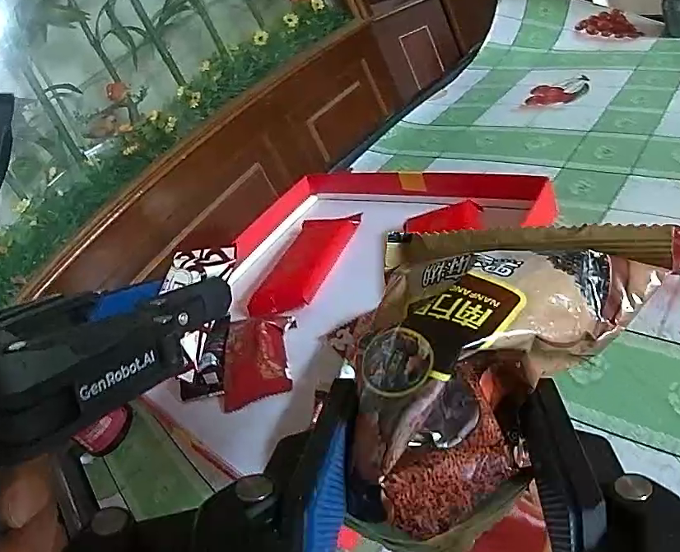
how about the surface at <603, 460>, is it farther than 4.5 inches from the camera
no
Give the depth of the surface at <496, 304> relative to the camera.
around 4 inches
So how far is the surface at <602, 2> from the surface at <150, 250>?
around 57 inches
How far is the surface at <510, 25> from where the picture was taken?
around 24 inches
